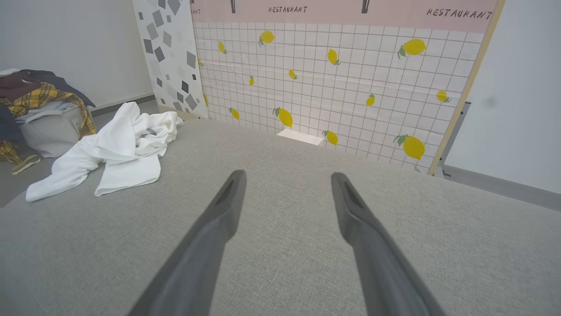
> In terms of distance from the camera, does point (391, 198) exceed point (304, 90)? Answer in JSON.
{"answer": false}
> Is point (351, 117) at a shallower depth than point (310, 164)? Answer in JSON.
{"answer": false}
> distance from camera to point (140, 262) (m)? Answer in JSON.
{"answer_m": 0.260}
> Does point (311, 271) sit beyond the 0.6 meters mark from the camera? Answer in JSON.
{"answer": false}
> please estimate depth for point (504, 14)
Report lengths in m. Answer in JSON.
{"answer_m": 0.655}
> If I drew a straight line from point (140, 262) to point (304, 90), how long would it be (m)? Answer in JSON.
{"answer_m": 0.890}
